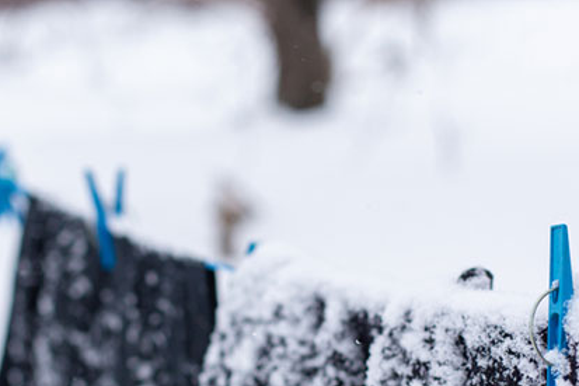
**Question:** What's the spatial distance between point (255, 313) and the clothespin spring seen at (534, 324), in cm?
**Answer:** 23.2

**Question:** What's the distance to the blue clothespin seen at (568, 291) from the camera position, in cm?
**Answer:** 48.4

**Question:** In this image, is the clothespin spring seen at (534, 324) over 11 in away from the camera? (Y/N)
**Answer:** Y

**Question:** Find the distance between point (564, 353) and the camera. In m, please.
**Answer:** 0.478

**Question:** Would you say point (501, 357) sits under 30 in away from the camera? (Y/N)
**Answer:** Y

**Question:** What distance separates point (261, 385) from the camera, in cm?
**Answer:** 68.0

